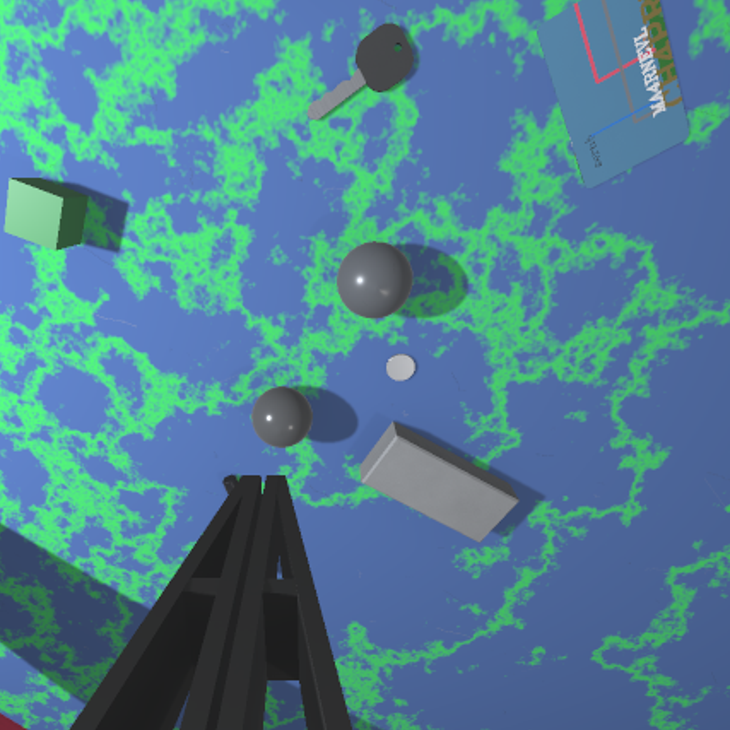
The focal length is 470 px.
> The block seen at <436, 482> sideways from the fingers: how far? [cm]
Right: 9.4 centimeters.
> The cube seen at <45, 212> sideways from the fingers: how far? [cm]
Left: 13.7 centimeters.
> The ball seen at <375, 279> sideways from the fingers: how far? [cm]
Right: 4.1 centimeters.
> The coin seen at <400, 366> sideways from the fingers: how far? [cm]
Right: 6.7 centimeters.
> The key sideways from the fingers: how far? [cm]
Right: 3.8 centimeters.
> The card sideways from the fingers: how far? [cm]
Right: 16.2 centimeters.
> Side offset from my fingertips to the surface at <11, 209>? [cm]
Left: 15.6 centimeters.
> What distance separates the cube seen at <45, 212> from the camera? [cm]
Approx. 25.8 centimeters.
